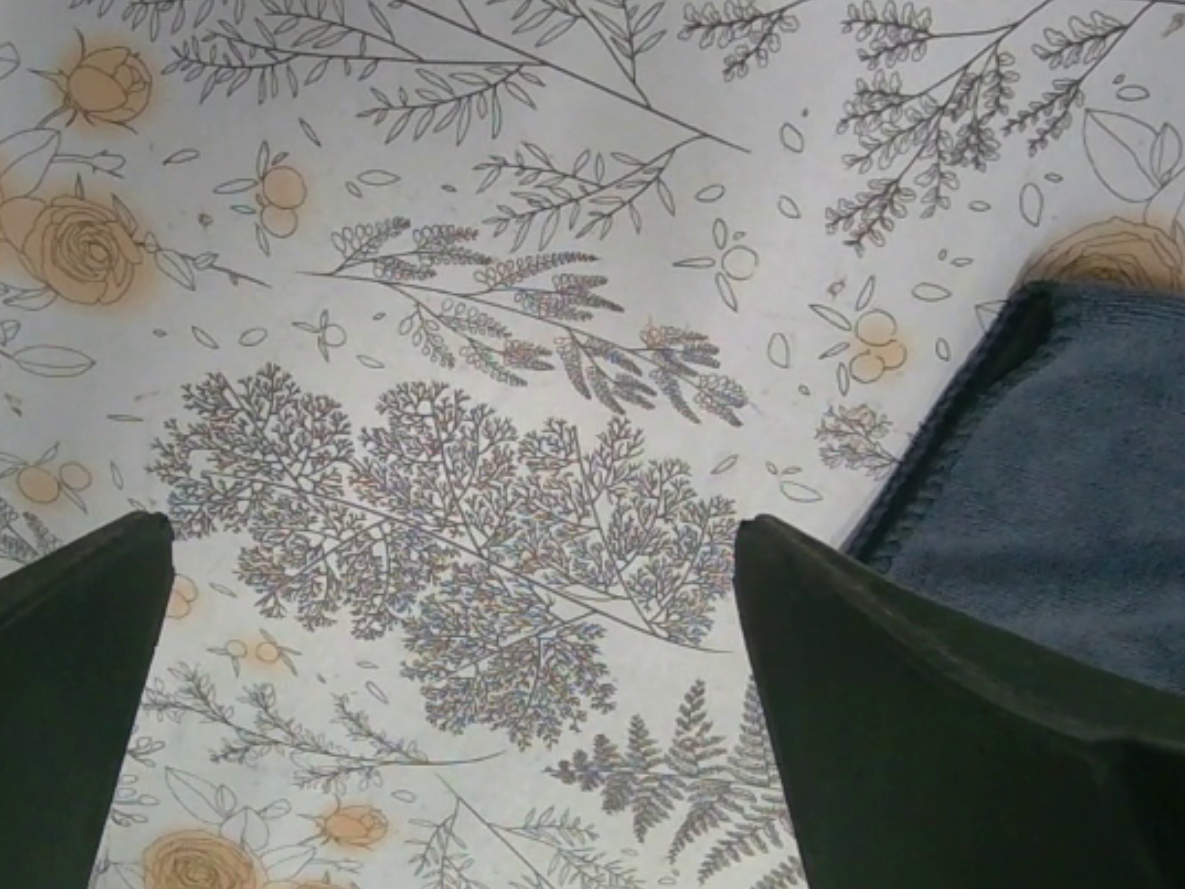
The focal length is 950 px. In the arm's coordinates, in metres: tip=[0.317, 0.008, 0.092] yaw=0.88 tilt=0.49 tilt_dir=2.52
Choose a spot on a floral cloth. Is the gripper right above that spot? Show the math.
Floral cloth: pixel (420, 223)
Where the gripper would land: (471, 355)
Error right in the picture ≈ -0.012 m
Error up in the picture ≈ 0.032 m
Picture right, in the arm's axes = (cos(yaw), sin(yaw)) = (cos(0.88), sin(0.88)) = (0.637, 0.771)
Picture up, in the arm's axes = (-sin(yaw), cos(yaw)) = (-0.771, 0.637)
Move = error right × picture right + error up × picture up = -0.012 × (0.637, 0.771) + 0.032 × (-0.771, 0.637) = (-0.032, 0.011) m
Goal = tip + move = (0.317, 0.008) + (-0.032, 0.011) = (0.285, 0.019) m
Length of the move = √((-0.032)² + 0.011²) = 0.034 m
Lined up (within 0.02 m)? 0.034 ≥ 0.02, so no
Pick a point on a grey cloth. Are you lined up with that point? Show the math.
Grey cloth: pixel (1135, 506)
Where the gripper would land: (471, 355)
Error right in the picture ≈ 0.165 m
Error up in the picture ≈ -0.036 m
Picture right, in the arm's axes = (cos(yaw), sin(yaw)) = (cos(0.88), sin(0.88)) = (0.637, 0.771)
Picture up, in the arm's axes = (-sin(yaw), cos(yaw)) = (-0.771, 0.637)
Move = error right × picture right + error up × picture up = 0.165 × (0.637, 0.771) + (-0.036) × (-0.771, 0.637) = (0.133, 0.104) m
Goal = tip + move = (0.317, 0.008) + (0.133, 0.104) = (0.450, 0.112) m
Length of the move = √(0.133² + 0.104²) = 0.169 m
Lined up (within 0.02 m)? 0.169 ≥ 0.02, so no
